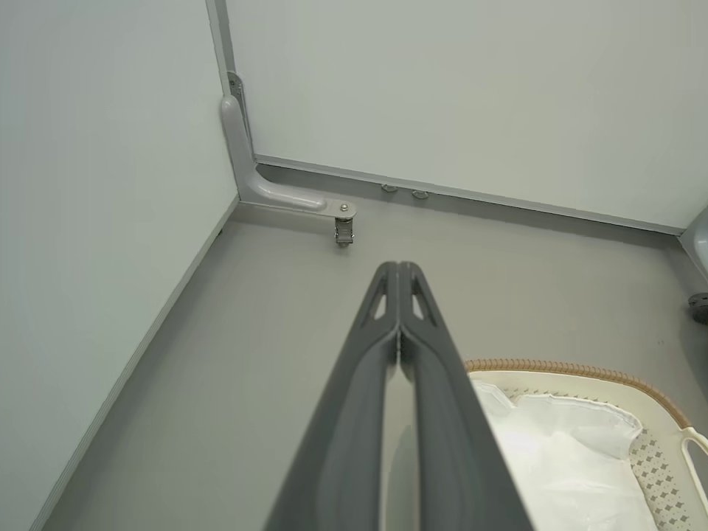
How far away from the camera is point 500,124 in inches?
25.88

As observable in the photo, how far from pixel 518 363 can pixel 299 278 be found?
0.420 meters

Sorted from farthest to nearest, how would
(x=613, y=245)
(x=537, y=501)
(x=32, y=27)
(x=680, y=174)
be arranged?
(x=613, y=245) > (x=680, y=174) > (x=537, y=501) > (x=32, y=27)

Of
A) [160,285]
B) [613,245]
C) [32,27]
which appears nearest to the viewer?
[32,27]

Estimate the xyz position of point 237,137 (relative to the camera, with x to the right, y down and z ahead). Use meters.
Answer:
(-0.195, -0.218, 0.637)

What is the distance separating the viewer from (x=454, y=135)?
69.2 centimetres

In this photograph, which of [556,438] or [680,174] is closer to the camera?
[556,438]

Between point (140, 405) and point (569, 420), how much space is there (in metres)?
0.592

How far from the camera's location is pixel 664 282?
0.710 meters

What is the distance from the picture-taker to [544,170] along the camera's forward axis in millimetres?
700

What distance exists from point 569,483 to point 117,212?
2.001 feet

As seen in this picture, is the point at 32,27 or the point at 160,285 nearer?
the point at 32,27

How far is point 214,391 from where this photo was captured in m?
0.531

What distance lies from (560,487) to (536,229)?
0.582 m

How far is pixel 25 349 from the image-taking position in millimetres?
310

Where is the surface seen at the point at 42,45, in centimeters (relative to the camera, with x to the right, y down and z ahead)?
(-24.3, -17.2, 29.0)

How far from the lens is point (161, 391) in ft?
1.729

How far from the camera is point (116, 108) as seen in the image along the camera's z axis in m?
0.382

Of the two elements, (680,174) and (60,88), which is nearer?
(60,88)

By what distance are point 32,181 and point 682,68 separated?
0.868 meters

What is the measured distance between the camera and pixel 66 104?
0.322 m

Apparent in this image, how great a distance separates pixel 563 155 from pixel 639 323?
36.2cm

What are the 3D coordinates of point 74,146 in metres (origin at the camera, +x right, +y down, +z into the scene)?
(-0.250, -0.107, 0.337)
